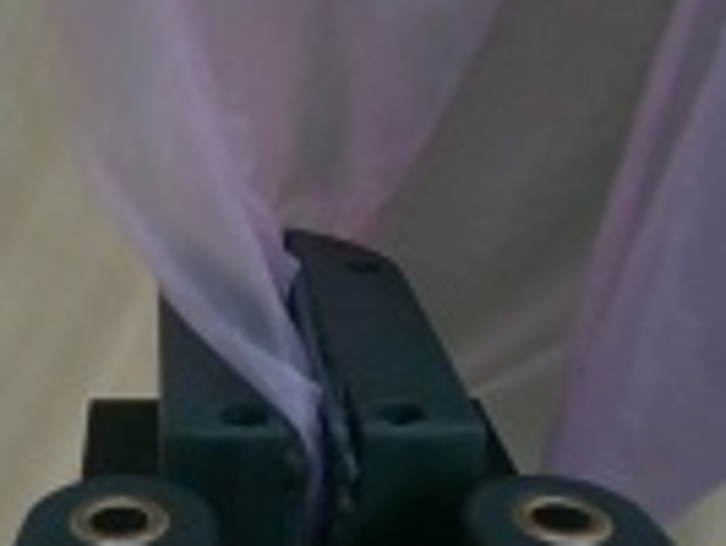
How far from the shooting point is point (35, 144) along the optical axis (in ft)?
0.768

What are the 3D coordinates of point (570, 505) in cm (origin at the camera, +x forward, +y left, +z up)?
(8.1, -1.3, -1.5)

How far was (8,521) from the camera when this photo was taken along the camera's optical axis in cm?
19.6

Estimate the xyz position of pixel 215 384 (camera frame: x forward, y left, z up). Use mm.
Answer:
(92, 12, -9)

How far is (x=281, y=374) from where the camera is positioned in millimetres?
94

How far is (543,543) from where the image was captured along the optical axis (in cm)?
7.6

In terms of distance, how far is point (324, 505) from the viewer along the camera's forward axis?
9.0cm

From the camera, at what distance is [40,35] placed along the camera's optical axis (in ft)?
0.814

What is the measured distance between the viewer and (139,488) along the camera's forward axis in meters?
0.079

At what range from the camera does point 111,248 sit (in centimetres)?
23.0

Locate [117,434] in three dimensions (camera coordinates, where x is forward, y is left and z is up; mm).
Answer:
(96, 20, -13)

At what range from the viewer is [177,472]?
0.084 meters
